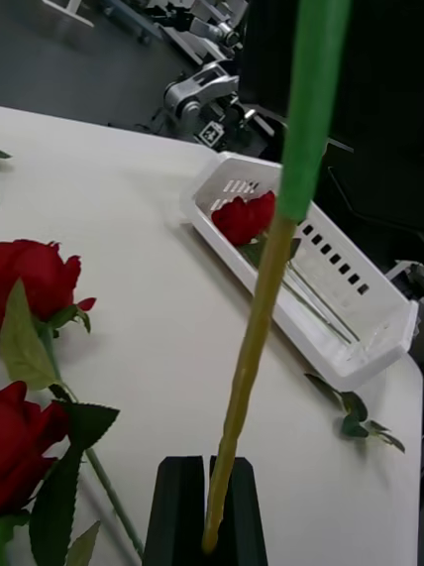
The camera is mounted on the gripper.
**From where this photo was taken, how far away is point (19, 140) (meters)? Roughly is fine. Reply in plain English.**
Seen from the camera, point (19, 140) lies at a depth of 0.47 meters.

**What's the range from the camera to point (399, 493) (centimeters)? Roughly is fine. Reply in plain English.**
The distance between the lens and point (399, 493) is 48 centimeters.

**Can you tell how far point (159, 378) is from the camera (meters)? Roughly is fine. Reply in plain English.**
Point (159, 378) appears at a camera distance of 0.36 meters.

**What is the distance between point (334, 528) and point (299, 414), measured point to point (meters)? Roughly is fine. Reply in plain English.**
Point (334, 528) and point (299, 414) sit about 0.12 meters from each other.

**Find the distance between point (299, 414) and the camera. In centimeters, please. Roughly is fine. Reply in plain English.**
Point (299, 414) is at a depth of 46 centimeters.

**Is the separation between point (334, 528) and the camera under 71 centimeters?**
yes

